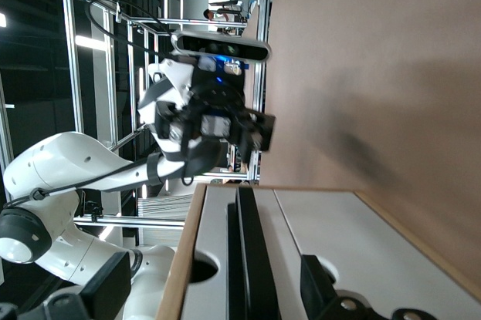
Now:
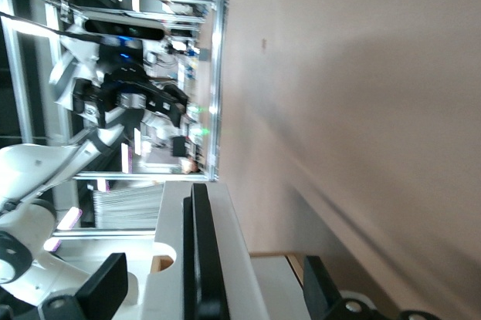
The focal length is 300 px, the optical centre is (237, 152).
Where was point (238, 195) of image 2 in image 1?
[284, 171]
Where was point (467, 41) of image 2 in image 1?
out of view
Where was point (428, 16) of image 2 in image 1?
out of view
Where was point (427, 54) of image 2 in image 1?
out of view
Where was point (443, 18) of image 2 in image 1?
out of view
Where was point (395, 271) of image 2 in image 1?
out of view
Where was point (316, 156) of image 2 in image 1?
[396, 54]
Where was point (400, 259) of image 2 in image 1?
out of view
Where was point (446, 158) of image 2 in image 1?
out of view
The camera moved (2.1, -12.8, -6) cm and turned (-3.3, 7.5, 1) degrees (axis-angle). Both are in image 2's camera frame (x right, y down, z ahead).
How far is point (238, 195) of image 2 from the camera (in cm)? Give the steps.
Match in image 1: (284, 171)
Lens distortion: small
Without the rotation = (284, 171) rotated by (3.3, -7.5, -1) degrees = (244, 153)
Disparity in y = 153 − 195 = -42 px
Pixels from centre = 153 − 152 = 1 px
Depth = (focal length × move down − pixels from centre × move ahead) / disparity = (300 × (-12.8) − 1 × (-6)) / (-42) = (-3840 − (-6)) / (-42) = -3834 / (-42) = 91.3 cm
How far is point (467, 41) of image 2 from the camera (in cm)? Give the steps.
Match in image 1: out of view, so can't triangulate
Depth ≈ 17.8 cm
